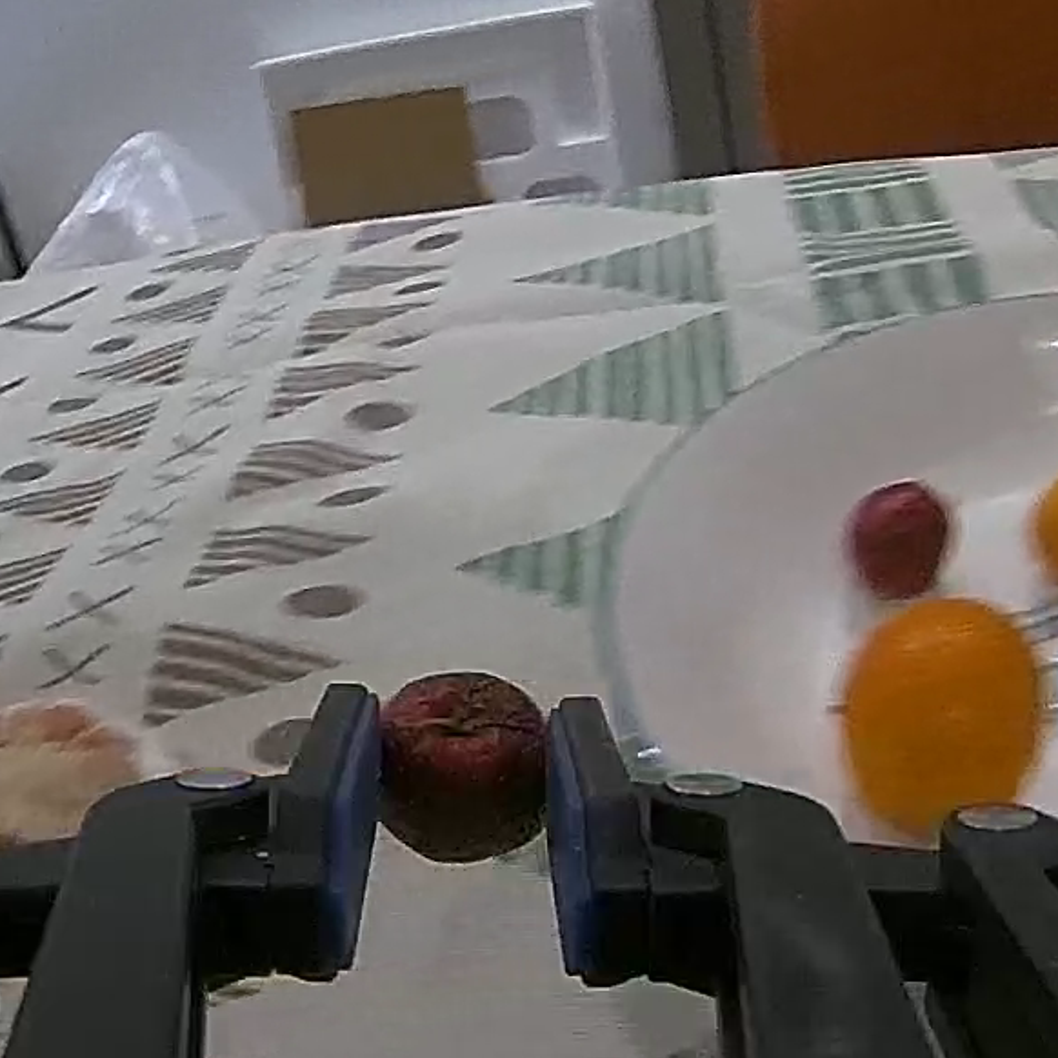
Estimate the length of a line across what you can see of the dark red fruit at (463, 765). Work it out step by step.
Real size ≈ 2.0 cm
Endpoints: (463, 671), (463, 862)
Apparent size = 862 - 671 = 191 px
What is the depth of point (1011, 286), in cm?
39.7
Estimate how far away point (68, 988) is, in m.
0.07
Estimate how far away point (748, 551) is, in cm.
28.7
